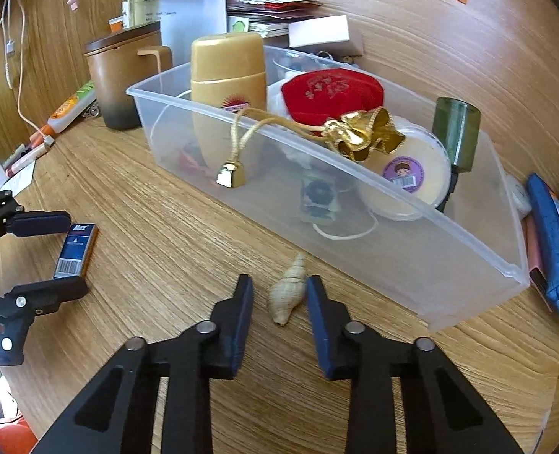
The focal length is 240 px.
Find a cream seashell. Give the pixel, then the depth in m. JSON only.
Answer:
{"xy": [288, 289], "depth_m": 0.119}

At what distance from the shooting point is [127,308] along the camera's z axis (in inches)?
4.33

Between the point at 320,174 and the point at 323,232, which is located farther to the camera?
the point at 323,232

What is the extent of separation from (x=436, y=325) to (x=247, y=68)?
187 millimetres

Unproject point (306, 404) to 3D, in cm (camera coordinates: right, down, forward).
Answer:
(1.3, 8.8, 9.3)

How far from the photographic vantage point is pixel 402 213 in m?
0.080

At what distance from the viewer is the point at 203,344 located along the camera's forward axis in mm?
70

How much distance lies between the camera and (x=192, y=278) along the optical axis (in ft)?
0.417

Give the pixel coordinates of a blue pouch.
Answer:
[552,245]

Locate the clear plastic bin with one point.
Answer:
(396, 245)

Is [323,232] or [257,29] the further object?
[257,29]

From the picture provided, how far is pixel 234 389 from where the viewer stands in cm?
9.5

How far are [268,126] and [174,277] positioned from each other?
97 millimetres

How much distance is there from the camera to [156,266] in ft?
0.421

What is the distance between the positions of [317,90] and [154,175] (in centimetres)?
14.1

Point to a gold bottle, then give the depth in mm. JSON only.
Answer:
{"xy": [228, 96], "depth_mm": 114}

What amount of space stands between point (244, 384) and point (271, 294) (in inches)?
1.98

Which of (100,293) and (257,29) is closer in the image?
(100,293)

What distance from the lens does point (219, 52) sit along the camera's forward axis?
0.302ft

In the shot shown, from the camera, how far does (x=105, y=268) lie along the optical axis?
12.1 centimetres

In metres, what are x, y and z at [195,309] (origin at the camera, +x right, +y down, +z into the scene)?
(-0.046, 0.045, 0.117)
